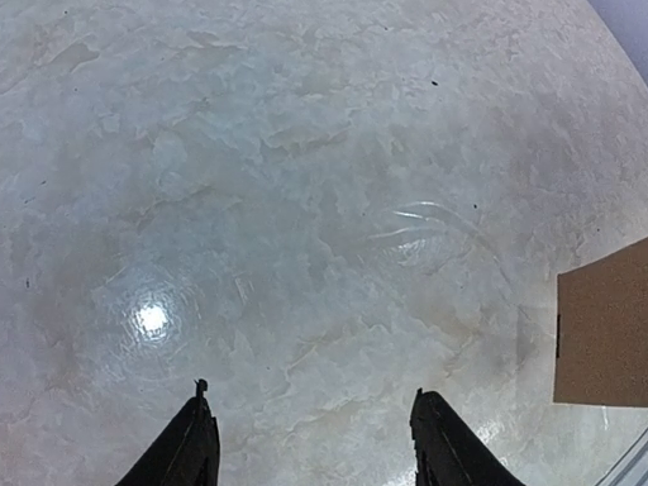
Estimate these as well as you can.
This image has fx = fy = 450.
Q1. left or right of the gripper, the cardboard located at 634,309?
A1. Right

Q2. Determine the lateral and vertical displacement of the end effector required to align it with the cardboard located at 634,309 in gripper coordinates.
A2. 0.187m right / 0.063m down

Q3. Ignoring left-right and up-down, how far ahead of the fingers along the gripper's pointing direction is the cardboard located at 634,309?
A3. Approx. 0.091m

